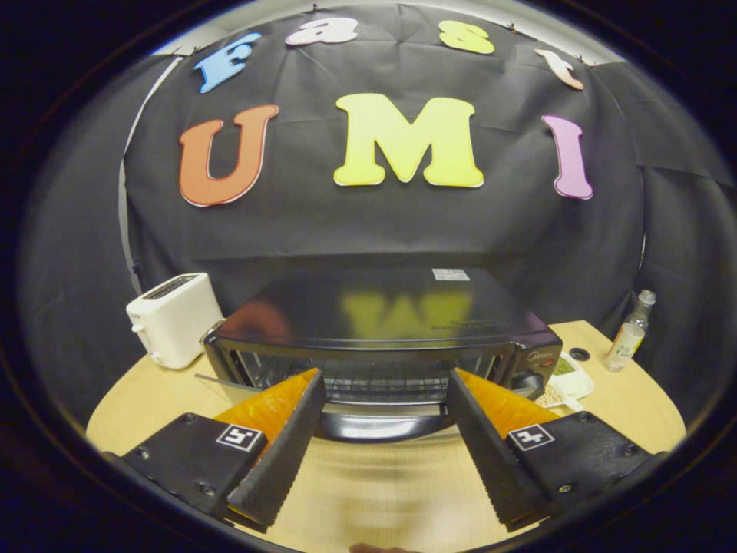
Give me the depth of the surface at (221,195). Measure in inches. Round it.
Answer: 19 inches
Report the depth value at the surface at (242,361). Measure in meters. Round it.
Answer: 0.21 meters
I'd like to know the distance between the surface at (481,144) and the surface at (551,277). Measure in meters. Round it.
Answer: 0.44 meters
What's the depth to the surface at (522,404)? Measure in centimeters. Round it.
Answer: 8 centimeters
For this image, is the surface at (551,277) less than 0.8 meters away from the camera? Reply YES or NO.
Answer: YES
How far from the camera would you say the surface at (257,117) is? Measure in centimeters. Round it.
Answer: 43 centimeters
